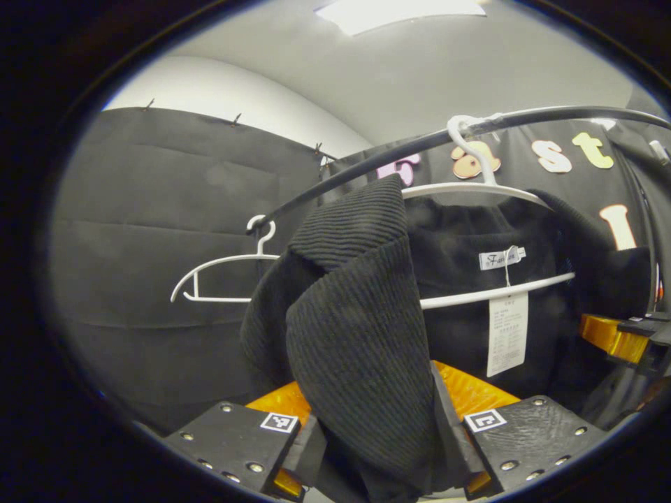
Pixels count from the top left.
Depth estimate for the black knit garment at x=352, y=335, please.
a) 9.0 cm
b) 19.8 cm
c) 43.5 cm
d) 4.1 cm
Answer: a)
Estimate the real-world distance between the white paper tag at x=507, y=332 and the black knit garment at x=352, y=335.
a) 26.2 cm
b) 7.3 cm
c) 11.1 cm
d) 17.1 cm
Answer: d)
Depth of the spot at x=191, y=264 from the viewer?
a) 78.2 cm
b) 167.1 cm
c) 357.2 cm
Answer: a)
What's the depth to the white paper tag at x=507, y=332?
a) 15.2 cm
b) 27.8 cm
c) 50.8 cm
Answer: a)
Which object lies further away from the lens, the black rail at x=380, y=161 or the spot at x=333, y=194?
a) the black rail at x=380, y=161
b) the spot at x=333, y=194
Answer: b)
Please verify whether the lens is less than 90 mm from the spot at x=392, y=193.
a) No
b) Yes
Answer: a)
